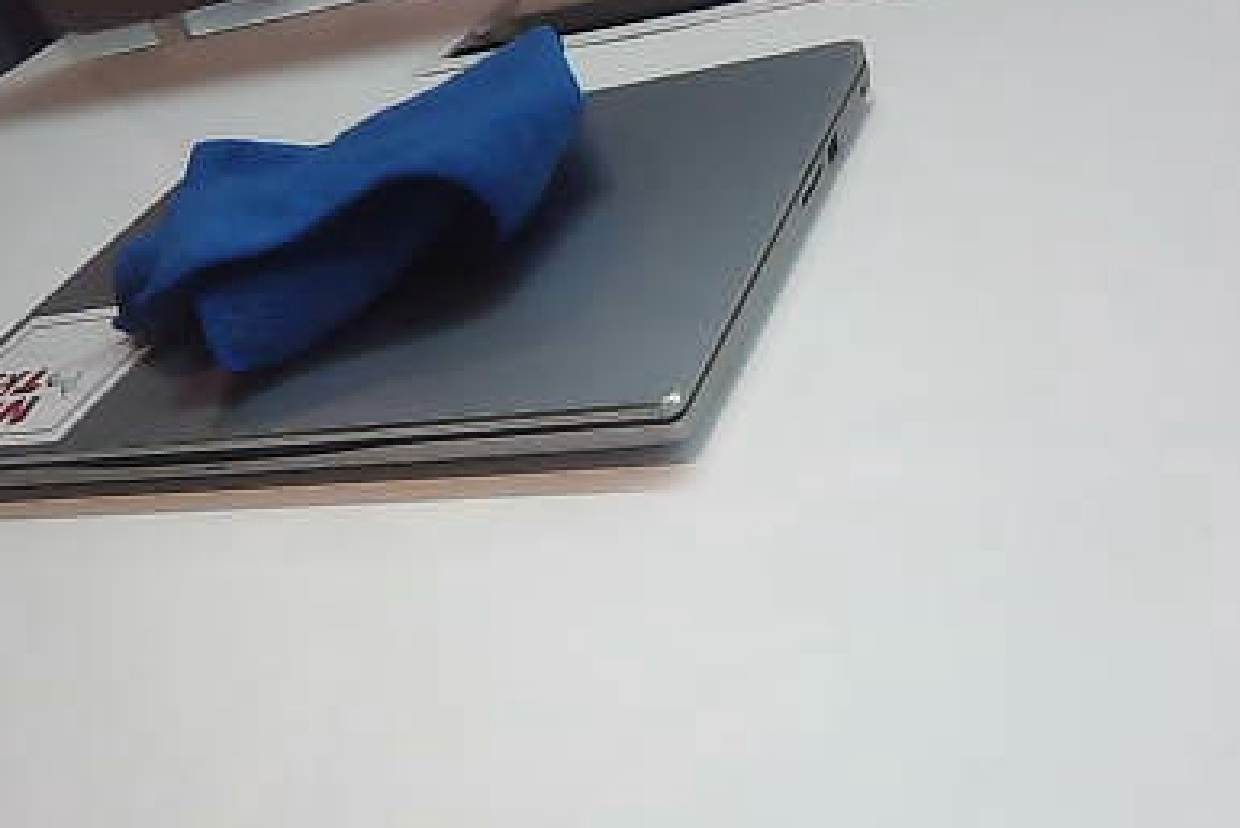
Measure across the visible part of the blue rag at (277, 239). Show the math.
Real size ≈ 16.6 cm
Opposite edges: (117, 294), (569, 141)
Apparent size = √((569 - 117)² + (294 - 141)²) = 477 px
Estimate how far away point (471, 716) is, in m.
0.333
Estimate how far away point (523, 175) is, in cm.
46.8
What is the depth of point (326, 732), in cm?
34.6
